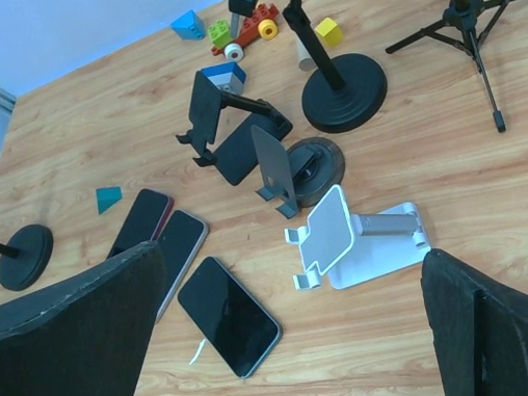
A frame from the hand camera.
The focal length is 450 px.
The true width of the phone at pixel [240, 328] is 7.2 cm.
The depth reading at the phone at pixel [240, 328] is 49.5 cm.
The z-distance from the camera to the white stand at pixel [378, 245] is 46.2 cm.
